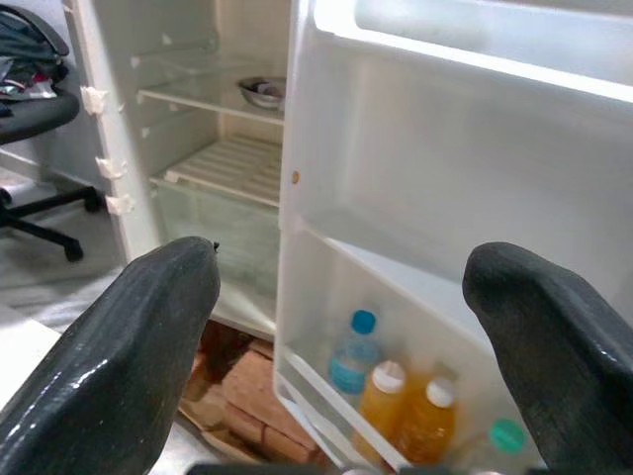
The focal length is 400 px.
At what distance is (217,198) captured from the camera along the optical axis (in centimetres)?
81.4

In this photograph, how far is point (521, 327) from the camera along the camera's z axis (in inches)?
3.14

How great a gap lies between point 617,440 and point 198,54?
98.3 cm

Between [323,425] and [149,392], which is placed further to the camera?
[323,425]

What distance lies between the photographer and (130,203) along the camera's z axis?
829 millimetres

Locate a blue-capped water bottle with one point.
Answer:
[354,352]

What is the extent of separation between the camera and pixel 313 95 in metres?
0.409

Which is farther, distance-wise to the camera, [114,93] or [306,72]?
[114,93]

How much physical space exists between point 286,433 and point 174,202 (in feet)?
1.739

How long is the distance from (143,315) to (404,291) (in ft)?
1.196

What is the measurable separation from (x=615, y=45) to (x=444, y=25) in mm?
130

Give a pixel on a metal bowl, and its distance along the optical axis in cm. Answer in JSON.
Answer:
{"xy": [264, 91], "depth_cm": 73.4}

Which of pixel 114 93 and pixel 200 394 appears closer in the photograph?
pixel 114 93

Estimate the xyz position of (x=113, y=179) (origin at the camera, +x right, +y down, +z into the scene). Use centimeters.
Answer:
(-39.6, -11.6, 77.4)

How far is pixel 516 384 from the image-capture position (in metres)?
0.082

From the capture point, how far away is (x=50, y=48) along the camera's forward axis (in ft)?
3.826

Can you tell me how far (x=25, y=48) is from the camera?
44.06 inches

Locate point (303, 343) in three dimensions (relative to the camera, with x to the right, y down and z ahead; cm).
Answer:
(-2.3, 16.2, 62.5)

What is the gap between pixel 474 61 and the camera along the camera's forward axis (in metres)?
0.273
